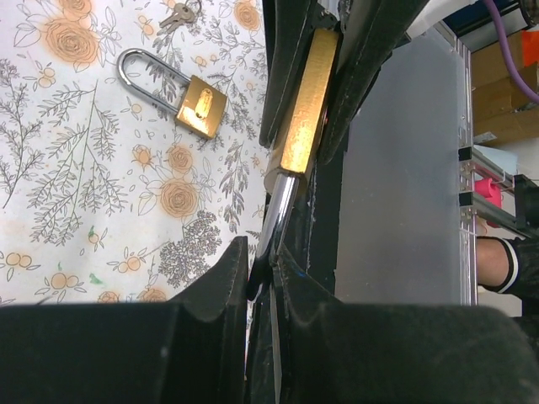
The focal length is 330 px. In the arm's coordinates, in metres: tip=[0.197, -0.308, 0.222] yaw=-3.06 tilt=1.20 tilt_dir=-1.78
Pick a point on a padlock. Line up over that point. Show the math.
Padlock: pixel (200, 111)
Where the gripper would land: (135, 262)
Gap right in the image ≈ 0.046 m
Gap up in the image ≈ 0.159 m
Image right, in the arm's axes = (cos(yaw), sin(yaw)) = (cos(-3.06), sin(-3.06)) = (-0.997, -0.082)
Image up, in the arm's axes = (-sin(yaw), cos(yaw)) = (0.082, -0.997)
Move = gap right · image right + gap up · image up = 0.046 · (-0.997, -0.082) + 0.159 · (0.082, -0.997) = (-0.033, -0.162) m
Target = tip + move = (0.197, -0.308) + (-0.033, -0.162) = (0.164, -0.470) m
Distance to move = √((-0.033)² + (-0.162)²) = 0.165 m
Lined up before the move (within 0.02 m)? 0.165 ≥ 0.02, so no
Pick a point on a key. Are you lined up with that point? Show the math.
Key: pixel (182, 14)
Where the gripper would land: (135, 262)
Gap right in the image ≈ 0.020 m
Gap up in the image ≈ 0.272 m
Image right, in the arm's axes = (cos(yaw), sin(yaw)) = (cos(-3.06), sin(-3.06)) = (-0.997, -0.082)
Image up, in the arm's axes = (-sin(yaw), cos(yaw)) = (0.082, -0.997)
Move = gap right · image right + gap up · image up = 0.020 · (-0.997, -0.082) + 0.272 · (0.082, -0.997) = (0.002, -0.273) m
Target = tip + move = (0.197, -0.308) + (0.002, -0.273) = (0.199, -0.581) m
Distance to move = √(0.002² + (-0.273)²) = 0.273 m
Lined up (within 0.02 m)? 0.273 ≥ 0.02, so no
